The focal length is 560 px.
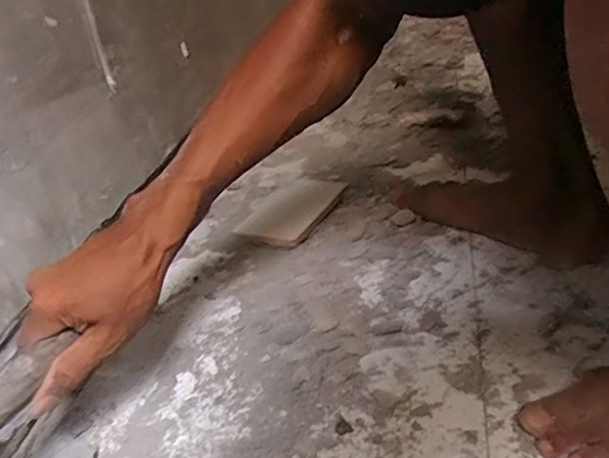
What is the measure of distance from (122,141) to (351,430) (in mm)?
368

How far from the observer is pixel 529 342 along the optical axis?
0.49m

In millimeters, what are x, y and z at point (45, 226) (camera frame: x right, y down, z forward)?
(-209, -2, 452)

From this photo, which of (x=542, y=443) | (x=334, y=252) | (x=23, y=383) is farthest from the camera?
(x=334, y=252)

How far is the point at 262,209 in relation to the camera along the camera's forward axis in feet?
2.32

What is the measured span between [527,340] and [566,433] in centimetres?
10.7

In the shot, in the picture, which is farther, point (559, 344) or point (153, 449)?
point (559, 344)

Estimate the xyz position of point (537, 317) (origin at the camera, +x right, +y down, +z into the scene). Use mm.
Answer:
(214, 81, 517)

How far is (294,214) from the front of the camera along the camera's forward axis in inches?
27.10

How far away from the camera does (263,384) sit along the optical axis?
0.48 metres

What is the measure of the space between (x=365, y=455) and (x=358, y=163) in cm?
47.8

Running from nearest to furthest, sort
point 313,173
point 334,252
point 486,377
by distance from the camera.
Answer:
point 486,377 → point 334,252 → point 313,173

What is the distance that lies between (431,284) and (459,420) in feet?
0.56

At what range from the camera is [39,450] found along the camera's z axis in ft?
1.45

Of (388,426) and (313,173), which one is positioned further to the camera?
(313,173)

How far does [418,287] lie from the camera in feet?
1.88

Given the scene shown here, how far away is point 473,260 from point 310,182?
0.840ft

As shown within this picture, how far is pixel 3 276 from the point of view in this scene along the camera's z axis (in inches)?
15.99

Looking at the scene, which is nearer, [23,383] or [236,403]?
[23,383]

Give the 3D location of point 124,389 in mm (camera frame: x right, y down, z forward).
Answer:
(-159, 141, 488)

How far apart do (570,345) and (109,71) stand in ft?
1.60

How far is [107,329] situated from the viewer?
372mm

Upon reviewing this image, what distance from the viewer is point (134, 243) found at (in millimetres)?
388
